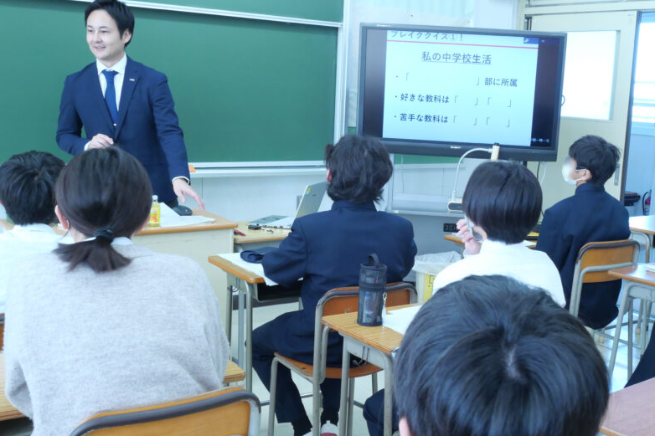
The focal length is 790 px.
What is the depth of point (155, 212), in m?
3.44
